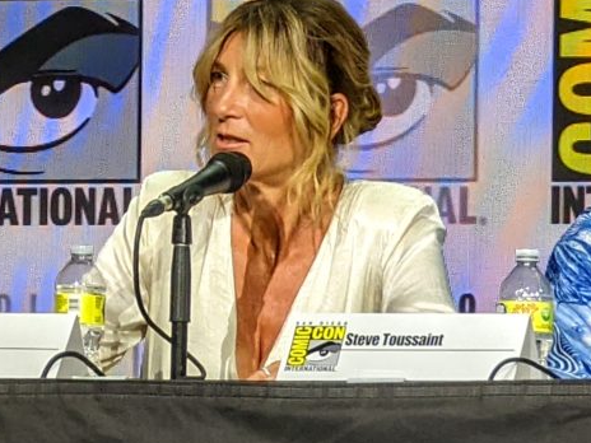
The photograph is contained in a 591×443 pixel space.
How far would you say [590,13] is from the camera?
8167 mm

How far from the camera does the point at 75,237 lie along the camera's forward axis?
8.43 metres

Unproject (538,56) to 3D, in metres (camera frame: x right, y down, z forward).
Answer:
(0.50, -0.34, 8.21)

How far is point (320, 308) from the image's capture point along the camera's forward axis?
655 cm

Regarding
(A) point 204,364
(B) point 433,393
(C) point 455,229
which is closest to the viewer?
(B) point 433,393

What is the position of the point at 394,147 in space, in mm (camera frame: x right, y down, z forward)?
(205, -155, 8298)

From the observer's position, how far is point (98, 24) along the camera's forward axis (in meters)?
8.44

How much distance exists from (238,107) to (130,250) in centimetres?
31

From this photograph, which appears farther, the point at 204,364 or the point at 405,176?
the point at 405,176

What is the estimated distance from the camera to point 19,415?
15.8 feet

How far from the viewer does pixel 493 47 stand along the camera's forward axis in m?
8.23

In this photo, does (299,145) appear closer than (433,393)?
No

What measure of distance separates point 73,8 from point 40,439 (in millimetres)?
3719

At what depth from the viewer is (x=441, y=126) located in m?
8.27

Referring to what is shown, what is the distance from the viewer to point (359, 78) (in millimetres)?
6894

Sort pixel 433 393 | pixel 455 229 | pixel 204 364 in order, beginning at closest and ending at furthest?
pixel 433 393 → pixel 204 364 → pixel 455 229

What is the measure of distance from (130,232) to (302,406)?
83.2 inches

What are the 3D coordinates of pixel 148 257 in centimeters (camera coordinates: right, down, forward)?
(-25, 6, 680)

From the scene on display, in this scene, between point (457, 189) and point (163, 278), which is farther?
point (457, 189)

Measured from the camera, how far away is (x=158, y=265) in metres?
6.80

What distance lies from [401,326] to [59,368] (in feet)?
1.48

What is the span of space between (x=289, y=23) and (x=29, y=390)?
2060 millimetres

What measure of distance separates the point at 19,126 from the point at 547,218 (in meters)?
1.15
